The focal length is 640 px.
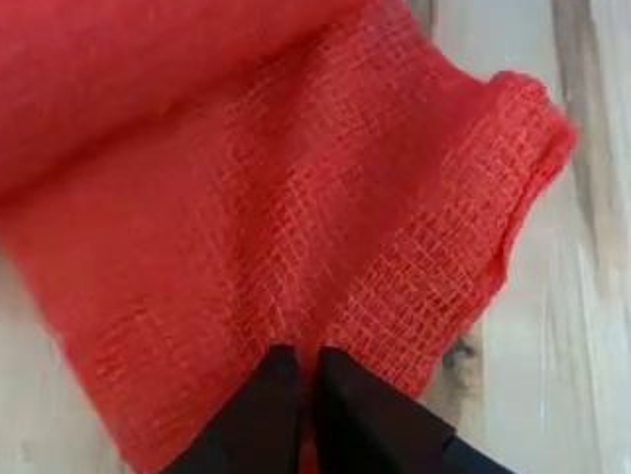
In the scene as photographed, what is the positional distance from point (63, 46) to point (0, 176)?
23 mm

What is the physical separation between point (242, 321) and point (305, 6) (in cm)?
5.7

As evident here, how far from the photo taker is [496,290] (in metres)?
0.11

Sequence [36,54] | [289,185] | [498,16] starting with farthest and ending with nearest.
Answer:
[498,16]
[289,185]
[36,54]

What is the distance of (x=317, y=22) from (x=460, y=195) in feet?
0.14

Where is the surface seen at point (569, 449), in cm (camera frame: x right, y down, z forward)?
(4.2, 3.6, 11.2)

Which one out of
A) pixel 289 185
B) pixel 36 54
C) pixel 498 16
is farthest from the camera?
pixel 498 16

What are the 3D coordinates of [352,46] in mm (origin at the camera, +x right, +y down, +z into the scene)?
(7, -36, 124)

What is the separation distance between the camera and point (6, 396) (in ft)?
0.31

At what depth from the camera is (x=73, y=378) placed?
0.10 meters

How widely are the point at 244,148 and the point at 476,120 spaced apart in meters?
0.04

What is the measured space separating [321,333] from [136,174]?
0.04 metres

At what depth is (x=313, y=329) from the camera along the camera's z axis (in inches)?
4.12

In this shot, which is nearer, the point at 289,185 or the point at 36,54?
the point at 36,54

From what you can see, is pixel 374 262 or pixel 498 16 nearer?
pixel 374 262

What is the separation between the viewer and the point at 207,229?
109 mm

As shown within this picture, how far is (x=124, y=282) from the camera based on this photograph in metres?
0.10

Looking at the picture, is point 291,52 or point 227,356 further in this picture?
point 291,52

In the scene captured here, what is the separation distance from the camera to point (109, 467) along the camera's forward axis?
0.09 meters

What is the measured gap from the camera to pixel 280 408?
0.08 metres

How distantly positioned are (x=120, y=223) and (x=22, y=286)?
0.065 feet

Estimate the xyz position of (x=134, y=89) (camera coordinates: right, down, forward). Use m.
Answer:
(-0.030, -0.024, 0.104)

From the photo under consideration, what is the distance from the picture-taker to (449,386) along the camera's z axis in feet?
0.36
